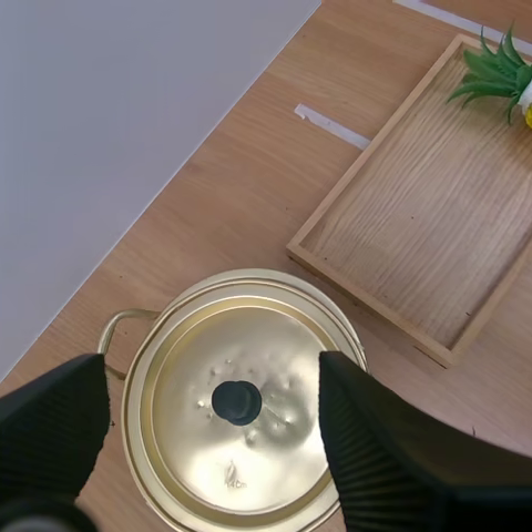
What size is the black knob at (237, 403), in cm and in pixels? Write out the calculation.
Actual size ≈ 3.2 cm
Opposite edges: (212, 403), (261, 403)
Apparent size = 261 - 212 = 49 px
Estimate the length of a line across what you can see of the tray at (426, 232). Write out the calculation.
Actual size ≈ 15.5 cm
Opposite edges: (373, 140), (526, 255)
Apparent size = sqrt((526 - 373)^2 + (255 - 140)^2) = 191 px
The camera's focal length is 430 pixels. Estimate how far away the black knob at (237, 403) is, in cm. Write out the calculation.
Depth = focal length * actual size / apparent size = 430 * 3.2 / 49 = 28.1 cm
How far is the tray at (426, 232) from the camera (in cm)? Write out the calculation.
Depth = focal length * actual size / apparent size = 430 * 15.5 / 191 = 34.9 cm
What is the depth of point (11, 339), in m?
0.390
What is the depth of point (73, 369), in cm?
10.4
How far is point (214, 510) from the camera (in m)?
0.274
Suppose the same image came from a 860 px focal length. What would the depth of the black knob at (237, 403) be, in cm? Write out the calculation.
Depth = focal length * actual size / apparent size = 860 * 3.2 / 49 = 56.2 cm
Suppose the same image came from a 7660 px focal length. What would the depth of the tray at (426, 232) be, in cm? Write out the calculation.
Depth = focal length * actual size / apparent size = 7660 * 15.5 / 191 = 621.6 cm
